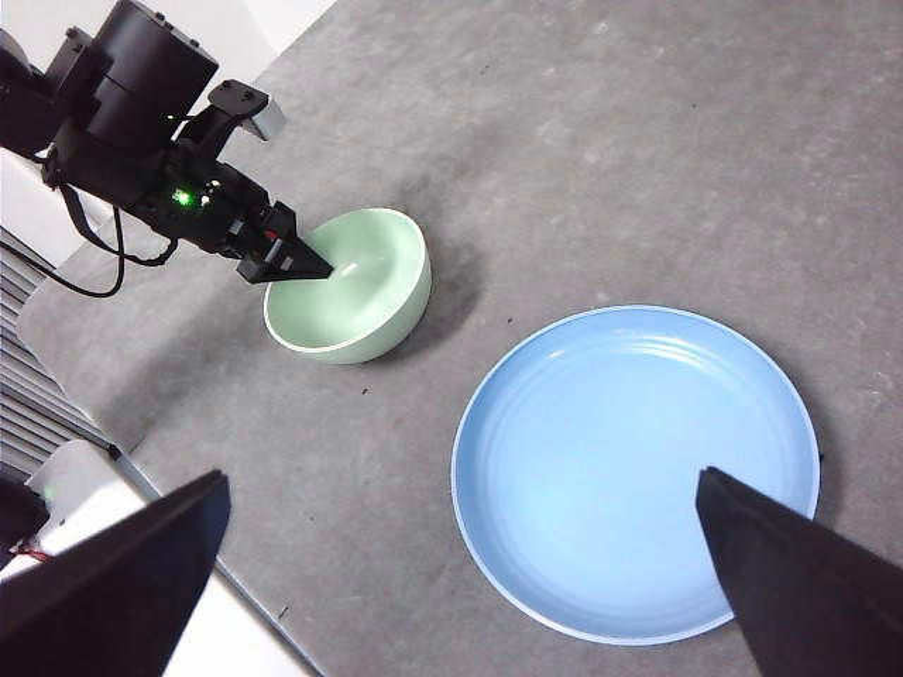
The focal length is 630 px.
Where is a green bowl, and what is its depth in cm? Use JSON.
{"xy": [349, 318], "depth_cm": 52.0}
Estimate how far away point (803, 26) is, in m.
0.526
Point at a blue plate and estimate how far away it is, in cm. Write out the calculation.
Pixel: (590, 430)
Endpoints: (520, 608), (737, 335)
Span in the image = √((737 − 520)² + (608 − 335)²) = 349 px
Physical span ≈ 19.7 cm
Depth = focal length × physical span / span in the image = 630 × 19.7 / 349 = 35.6 cm
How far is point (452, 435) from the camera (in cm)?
42.8
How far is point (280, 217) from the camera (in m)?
0.467
